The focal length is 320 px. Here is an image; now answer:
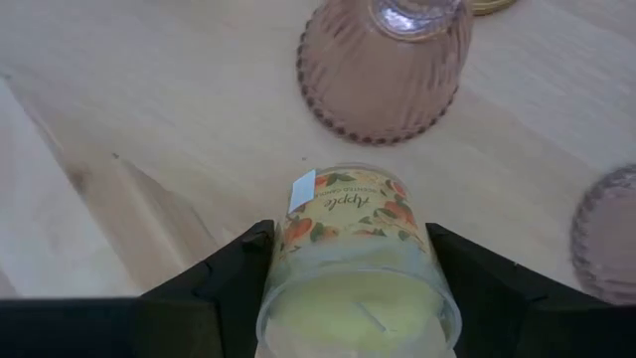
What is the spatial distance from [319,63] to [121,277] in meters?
0.263

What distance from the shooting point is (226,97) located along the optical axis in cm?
13.8

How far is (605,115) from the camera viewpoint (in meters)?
0.139

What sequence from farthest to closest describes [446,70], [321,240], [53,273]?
[53,273] > [446,70] > [321,240]

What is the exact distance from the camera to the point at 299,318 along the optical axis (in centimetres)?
8.5

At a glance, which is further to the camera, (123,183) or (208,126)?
(123,183)

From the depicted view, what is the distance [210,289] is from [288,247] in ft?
0.096

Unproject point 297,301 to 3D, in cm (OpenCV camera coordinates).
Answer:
(-0.5, 3.2, 8.4)

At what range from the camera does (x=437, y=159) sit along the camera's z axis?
137 millimetres

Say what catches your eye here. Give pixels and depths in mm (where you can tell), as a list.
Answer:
- glass jar candle (353, 268)
- pink holder (386, 66): 113 mm

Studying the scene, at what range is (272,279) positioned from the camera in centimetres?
8.4

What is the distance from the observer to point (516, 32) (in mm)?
140

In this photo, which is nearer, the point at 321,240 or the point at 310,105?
the point at 321,240

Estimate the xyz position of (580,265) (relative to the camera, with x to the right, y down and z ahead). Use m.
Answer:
(0.108, 0.035, 0.132)

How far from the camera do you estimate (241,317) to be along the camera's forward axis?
73 millimetres

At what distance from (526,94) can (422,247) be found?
9.7 cm

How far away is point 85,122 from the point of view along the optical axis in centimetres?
13.7
